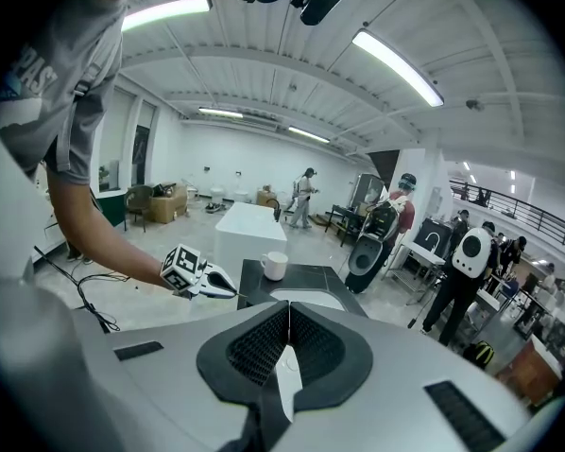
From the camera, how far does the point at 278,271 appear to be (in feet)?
1.728

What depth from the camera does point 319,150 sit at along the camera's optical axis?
4.399m

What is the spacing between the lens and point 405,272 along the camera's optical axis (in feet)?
6.314

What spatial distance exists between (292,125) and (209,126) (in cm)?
263.2

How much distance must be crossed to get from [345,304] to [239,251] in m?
1.146

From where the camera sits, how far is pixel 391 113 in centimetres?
148.8

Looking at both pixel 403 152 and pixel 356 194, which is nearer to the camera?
pixel 403 152

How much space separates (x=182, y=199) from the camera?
2.605 m

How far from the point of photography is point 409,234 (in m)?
1.941

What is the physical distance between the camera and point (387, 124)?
80.31 inches

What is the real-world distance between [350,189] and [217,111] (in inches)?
192.65

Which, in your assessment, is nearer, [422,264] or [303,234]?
[422,264]

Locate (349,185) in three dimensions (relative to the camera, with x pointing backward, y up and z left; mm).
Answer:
(-4898, 1517, -2461)

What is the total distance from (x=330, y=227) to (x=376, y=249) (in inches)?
123.00

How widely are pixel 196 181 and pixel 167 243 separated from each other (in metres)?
3.303

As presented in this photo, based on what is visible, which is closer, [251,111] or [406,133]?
[406,133]

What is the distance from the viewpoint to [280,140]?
4174 millimetres

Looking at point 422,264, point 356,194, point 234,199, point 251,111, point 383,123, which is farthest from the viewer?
point 234,199

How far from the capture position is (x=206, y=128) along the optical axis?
12.426 feet

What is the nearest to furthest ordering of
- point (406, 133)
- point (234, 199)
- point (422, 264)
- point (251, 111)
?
point (422, 264)
point (406, 133)
point (251, 111)
point (234, 199)

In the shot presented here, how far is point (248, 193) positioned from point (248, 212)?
2.795 meters

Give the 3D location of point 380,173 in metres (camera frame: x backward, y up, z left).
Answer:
(-3.597, 1.601, -2.890)

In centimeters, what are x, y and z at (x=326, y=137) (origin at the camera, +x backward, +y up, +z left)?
(-352.4, 247.7, -119.1)
